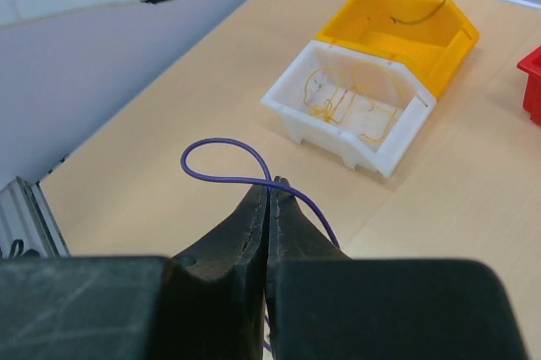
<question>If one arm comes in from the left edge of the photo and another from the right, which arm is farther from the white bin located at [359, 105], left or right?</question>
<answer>left</answer>
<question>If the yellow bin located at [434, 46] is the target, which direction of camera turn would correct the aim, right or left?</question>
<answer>right</answer>
